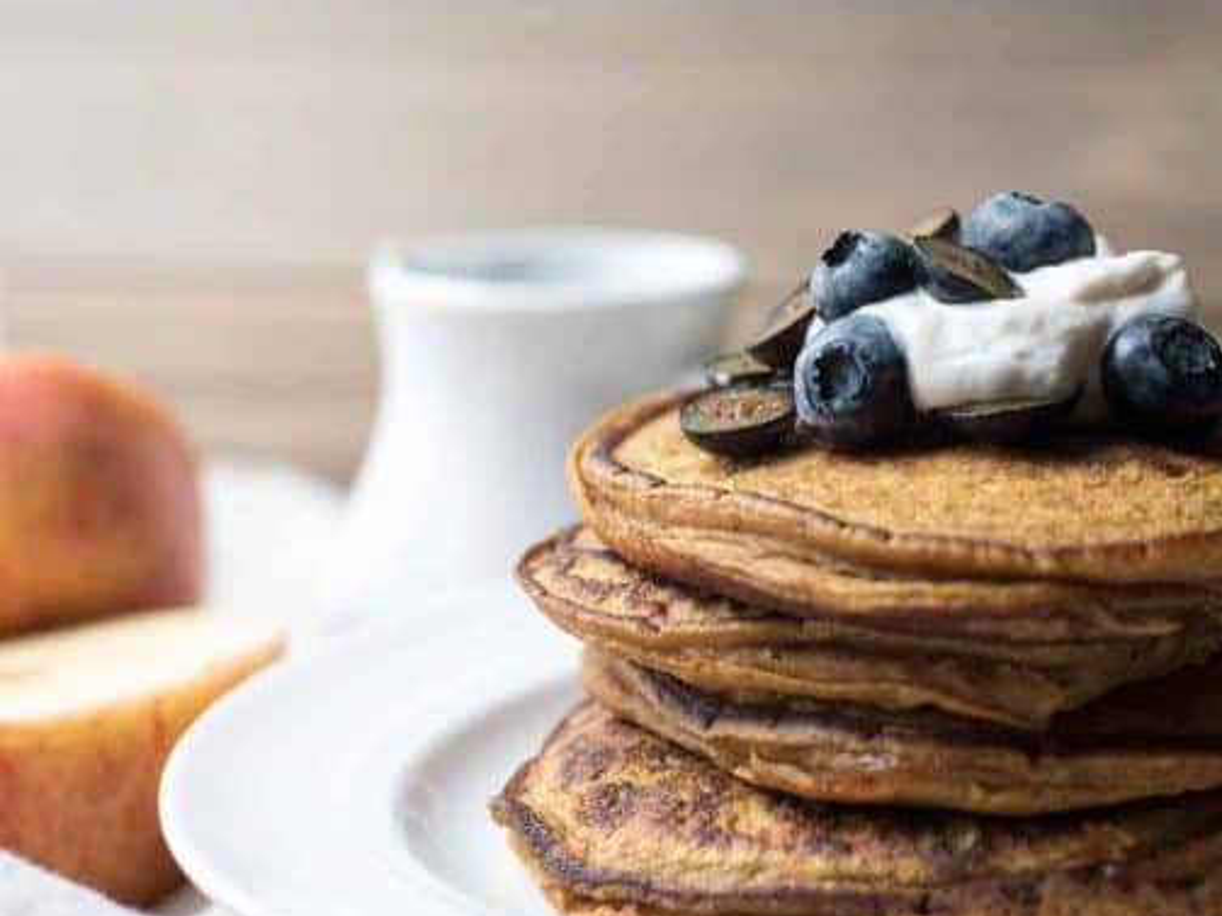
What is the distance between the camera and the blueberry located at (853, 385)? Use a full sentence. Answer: The range from the camera to the blueberry located at (853, 385) is 46 cm.
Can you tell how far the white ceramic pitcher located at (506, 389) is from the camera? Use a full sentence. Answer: Seen from the camera, the white ceramic pitcher located at (506, 389) lies at a depth of 61 cm.
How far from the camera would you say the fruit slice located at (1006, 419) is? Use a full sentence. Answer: Measured from the camera, the fruit slice located at (1006, 419) is 46 cm away.
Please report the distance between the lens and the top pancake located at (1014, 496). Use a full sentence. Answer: From where the picture was taken, the top pancake located at (1014, 496) is about 45 cm away.
